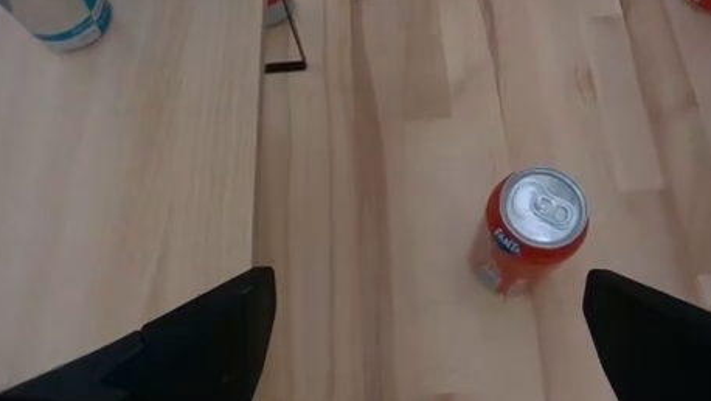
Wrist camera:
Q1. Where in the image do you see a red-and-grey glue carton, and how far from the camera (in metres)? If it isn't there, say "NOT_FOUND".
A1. NOT_FOUND

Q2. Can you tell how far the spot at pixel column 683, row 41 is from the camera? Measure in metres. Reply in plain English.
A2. 0.476 m or so.

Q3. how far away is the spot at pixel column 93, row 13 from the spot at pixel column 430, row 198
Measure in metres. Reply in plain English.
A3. Approximately 0.287 m.

